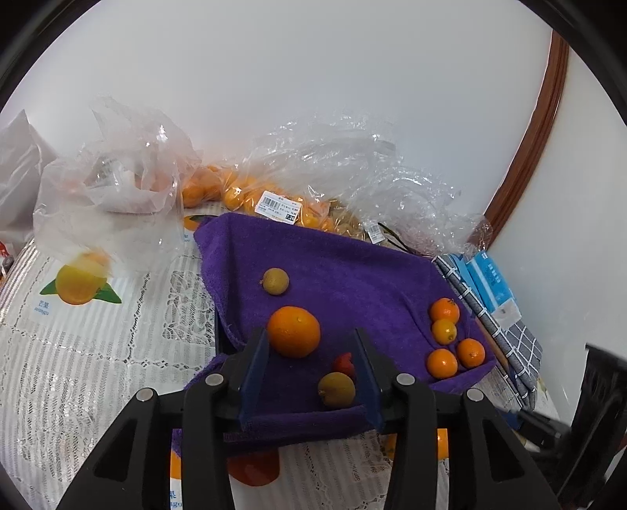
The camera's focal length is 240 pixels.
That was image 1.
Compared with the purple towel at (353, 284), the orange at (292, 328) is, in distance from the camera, closer.
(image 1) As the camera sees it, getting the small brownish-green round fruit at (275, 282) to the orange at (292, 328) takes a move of 1 inch to the right, 1 inch down and 2 inches back.
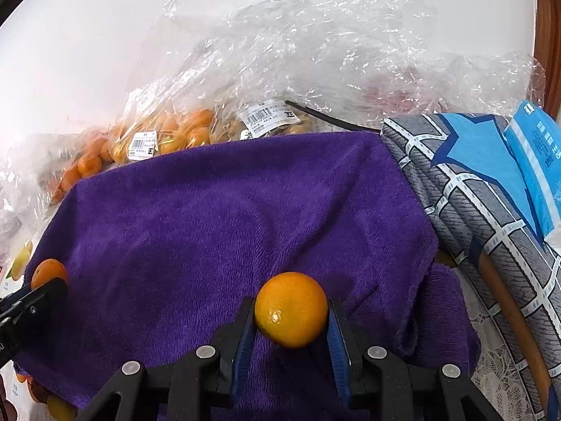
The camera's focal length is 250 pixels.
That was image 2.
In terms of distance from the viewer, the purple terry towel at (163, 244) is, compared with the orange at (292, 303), farther.
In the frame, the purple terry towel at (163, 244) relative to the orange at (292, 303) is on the left.
